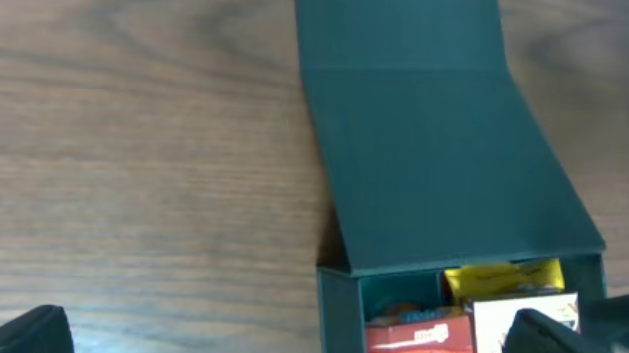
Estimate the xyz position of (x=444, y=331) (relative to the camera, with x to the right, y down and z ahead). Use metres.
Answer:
(0.083, 0.100, 0.312)

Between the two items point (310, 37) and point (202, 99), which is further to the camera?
point (310, 37)

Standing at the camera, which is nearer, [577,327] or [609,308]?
[609,308]

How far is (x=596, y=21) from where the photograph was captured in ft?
1.615

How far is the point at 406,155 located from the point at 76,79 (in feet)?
0.845

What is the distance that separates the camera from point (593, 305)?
0.906ft

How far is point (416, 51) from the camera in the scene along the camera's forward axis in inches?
16.77

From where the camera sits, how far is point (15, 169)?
32.7 cm

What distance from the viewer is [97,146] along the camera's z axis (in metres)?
0.345

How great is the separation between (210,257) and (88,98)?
15.3 centimetres

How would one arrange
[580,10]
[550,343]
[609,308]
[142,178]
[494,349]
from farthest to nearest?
[580,10] > [142,178] > [494,349] > [609,308] > [550,343]

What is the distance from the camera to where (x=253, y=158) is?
1.241 ft

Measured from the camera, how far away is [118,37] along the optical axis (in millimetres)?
358

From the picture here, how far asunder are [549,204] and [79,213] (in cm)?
35.2

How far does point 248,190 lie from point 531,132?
0.243 m

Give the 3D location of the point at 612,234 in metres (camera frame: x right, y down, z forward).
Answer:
(0.282, 0.055, 0.469)

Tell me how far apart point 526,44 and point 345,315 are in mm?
317

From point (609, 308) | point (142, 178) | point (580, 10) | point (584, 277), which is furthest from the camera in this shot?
point (580, 10)

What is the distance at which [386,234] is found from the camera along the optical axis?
0.327m

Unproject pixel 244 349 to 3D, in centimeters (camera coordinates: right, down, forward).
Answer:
(-5.4, 13.2, 36.1)

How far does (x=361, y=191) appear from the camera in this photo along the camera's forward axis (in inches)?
13.42

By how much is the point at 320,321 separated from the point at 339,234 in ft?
0.233

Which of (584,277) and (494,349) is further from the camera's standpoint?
(584,277)
